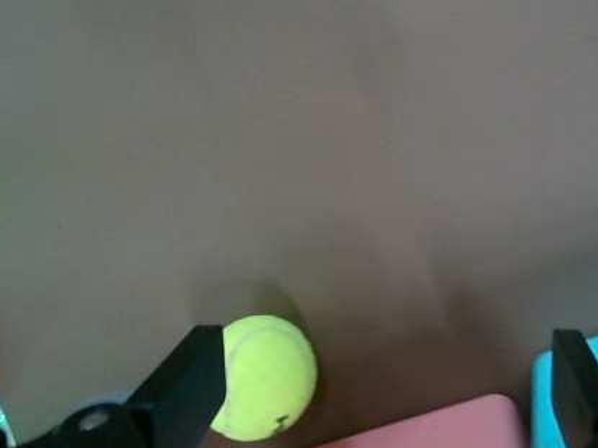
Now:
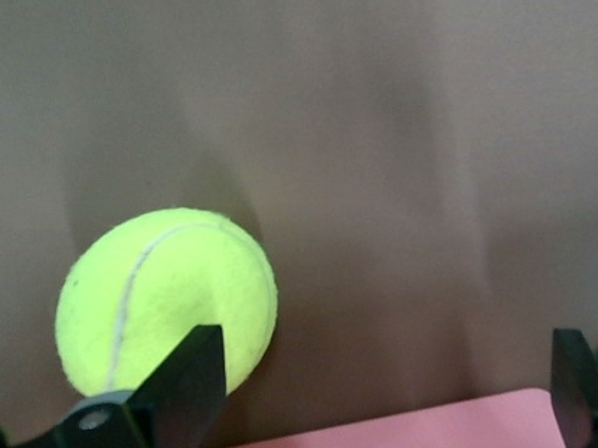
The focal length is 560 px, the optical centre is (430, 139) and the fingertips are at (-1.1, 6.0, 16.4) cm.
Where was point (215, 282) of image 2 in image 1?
[272, 364]
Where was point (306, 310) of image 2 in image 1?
[335, 363]
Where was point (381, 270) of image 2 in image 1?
[380, 329]
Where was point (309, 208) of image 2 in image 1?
[327, 299]
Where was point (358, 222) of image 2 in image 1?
[359, 303]
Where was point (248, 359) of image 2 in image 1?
[300, 403]
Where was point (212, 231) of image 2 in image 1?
[267, 331]
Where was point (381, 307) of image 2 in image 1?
[383, 353]
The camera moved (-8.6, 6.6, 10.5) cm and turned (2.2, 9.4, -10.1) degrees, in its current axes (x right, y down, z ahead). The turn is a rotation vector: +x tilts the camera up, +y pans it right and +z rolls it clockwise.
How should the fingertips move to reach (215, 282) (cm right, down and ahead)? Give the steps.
Match in image 1: (272, 364)
Lens distortion: small
With the camera's turn undone = (272, 364) rotated by (-2.2, -9.4, 10.1) degrees = (120, 363)
Parallax in x = 120 - 215 = -95 px
Pixels from centre = 120 - 430 = -310 px
Depth = (focal length * move right - pixels from centre * move ahead) / parallax = (560 * (-8.6) - (-310) * 10.5) / (-95) = (-4816 - (-3255)) / (-95) = -1561 / (-95) = 16.4 cm
Right of the camera = (x - centre x) * depth / focal length = (215 - 430) * 16.4 / 560 = -6.3 cm
Down from the camera = (y - centre y) * depth / focal length = (282 - 139) * 16.4 / 560 = 4.2 cm
From the fingertips = (right, down, depth) - fingertips = (-6.3, 4.2, 16.4) - (-1.1, 6.0, 16.4) = (-5.2, -1.8, 0.0) cm
Is that point where the fingertips would close? no
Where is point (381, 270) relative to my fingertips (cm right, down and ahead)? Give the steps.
Match in image 1: (380, 329)
Lens distortion: small
With the camera's turn undone = (380, 329) rotated by (-2.2, -9.4, 10.1) degrees = (248, 340)
Parallax in x = 248 - 381 = -133 px
Pixels from centre = 248 - 430 = -182 px
Depth = (focal length * move right - pixels from centre * move ahead) / parallax = (560 * (-8.6) - (-182) * 10.5) / (-133) = (-4816 - (-1911)) / (-133) = -2905 / (-133) = 21.8 cm
Right of the camera = (x - centre x) * depth / focal length = (381 - 430) * 21.8 / 560 = -1.9 cm
Down from the camera = (y - centre y) * depth / focal length = (270 - 139) * 21.8 / 560 = 5.1 cm
From the fingertips = (right, down, depth) - fingertips = (-1.9, 5.1, 21.8) - (-1.1, 6.0, 16.4) = (-0.8, -0.9, 5.4) cm
Is that point where the fingertips would close? no
